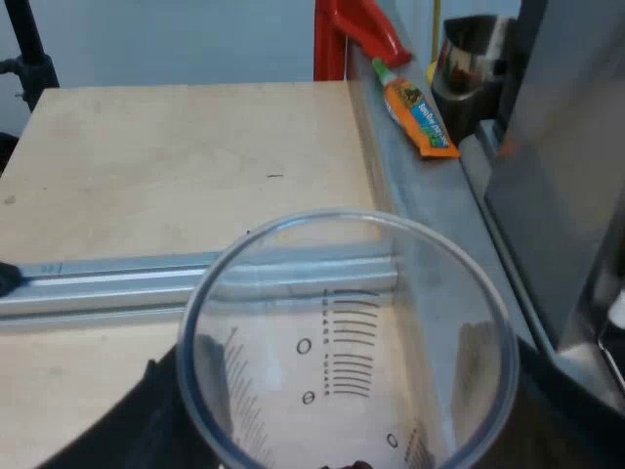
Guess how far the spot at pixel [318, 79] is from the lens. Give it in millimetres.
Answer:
572 millimetres
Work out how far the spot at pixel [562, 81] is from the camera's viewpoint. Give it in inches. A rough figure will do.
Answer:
11 inches
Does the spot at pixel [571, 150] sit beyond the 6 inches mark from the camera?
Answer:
yep
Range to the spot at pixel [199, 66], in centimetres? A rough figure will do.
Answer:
109 centimetres
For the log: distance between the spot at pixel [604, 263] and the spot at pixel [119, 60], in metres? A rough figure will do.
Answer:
1.01 metres
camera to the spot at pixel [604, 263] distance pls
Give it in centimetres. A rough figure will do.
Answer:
25 centimetres
